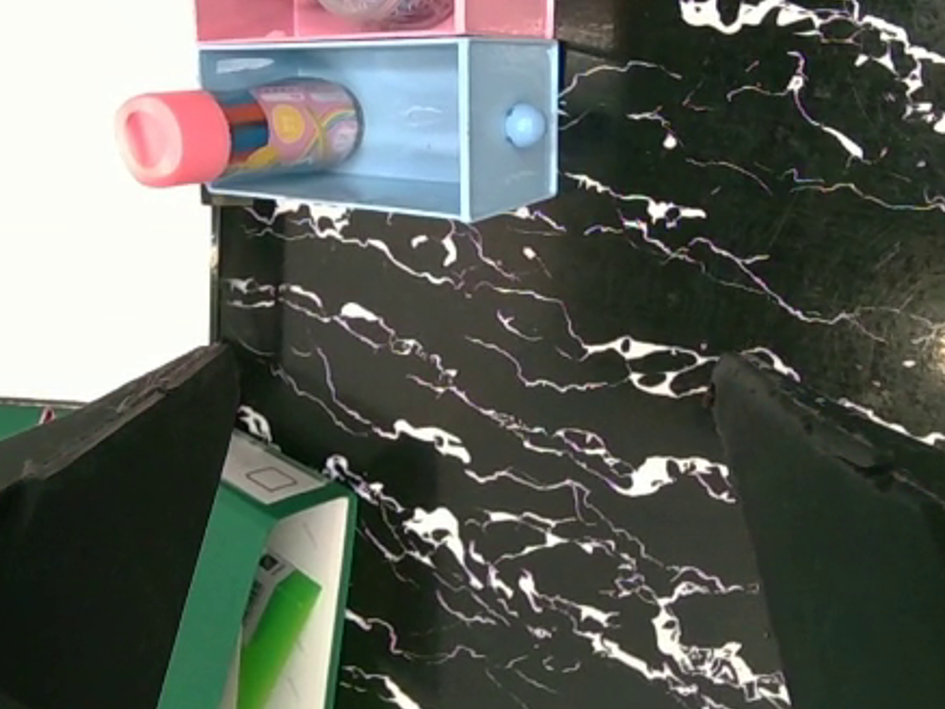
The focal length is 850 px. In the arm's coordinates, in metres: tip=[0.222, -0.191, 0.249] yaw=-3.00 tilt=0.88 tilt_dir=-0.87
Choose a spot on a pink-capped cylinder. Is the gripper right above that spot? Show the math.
Pink-capped cylinder: pixel (234, 132)
Spot straight below the gripper: (794, 234)
Error right in the image ~ -0.226 m
Error up in the image ~ 0.039 m
Image right, in the arm's axes = (cos(yaw), sin(yaw)) = (cos(-3.00), sin(-3.00)) = (-0.990, -0.141)
Image up, in the arm's axes = (-sin(yaw), cos(yaw)) = (0.141, -0.990)
Move = error right * image right + error up * image up = -0.226 * (-0.990, -0.141) + 0.039 * (0.141, -0.990) = (0.229, -0.007) m
Target = tip + move = (0.222, -0.191) + (0.229, -0.007) = (0.451, -0.198) m
Length of the move = sqrt(0.229**2 + (-0.007)**2) = 0.229 m
Lined up (within 0.02 m)? 0.229 >= 0.02, so no
